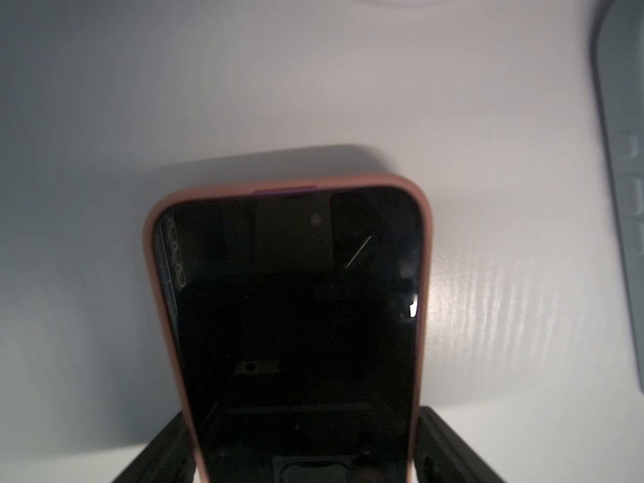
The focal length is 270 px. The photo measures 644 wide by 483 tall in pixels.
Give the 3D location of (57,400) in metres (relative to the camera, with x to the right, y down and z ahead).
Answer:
(-0.085, 0.047, 0.078)

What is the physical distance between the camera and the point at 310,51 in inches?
2.59

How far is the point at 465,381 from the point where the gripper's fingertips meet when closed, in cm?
5.9

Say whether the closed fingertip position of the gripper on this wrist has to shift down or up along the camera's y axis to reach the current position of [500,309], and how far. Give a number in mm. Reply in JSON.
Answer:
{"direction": "up", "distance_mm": 35}

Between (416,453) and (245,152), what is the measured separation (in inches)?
3.91

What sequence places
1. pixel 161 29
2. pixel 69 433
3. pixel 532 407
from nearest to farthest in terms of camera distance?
pixel 161 29 → pixel 69 433 → pixel 532 407

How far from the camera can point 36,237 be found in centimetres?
6.7

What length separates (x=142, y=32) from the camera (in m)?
0.060

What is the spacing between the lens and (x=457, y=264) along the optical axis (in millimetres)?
85

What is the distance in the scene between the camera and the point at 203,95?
0.213 feet

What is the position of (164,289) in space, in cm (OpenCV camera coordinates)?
(-4.0, 1.1, 6.5)

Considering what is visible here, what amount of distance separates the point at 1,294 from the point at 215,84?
80 mm

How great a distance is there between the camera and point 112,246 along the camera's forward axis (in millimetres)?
70

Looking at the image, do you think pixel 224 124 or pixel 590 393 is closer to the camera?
pixel 224 124

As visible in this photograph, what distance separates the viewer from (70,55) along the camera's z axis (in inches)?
2.34

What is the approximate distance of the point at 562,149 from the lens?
0.080 metres

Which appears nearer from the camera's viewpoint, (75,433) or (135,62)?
(135,62)

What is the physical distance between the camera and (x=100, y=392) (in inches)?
3.13

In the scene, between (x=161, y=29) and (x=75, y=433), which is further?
(x=75, y=433)

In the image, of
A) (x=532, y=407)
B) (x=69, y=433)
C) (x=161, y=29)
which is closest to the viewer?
(x=161, y=29)

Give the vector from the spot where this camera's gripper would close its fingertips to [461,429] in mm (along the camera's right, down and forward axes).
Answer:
(60, 13, 13)

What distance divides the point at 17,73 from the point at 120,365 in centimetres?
7.4

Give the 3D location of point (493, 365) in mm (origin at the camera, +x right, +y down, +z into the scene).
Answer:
(60, 41, 98)

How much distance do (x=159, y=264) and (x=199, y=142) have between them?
0.030 m

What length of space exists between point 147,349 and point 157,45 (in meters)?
0.076

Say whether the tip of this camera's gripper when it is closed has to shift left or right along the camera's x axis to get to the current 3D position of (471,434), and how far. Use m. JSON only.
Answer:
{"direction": "right", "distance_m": 0.065}

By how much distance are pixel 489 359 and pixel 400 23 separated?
0.327 feet
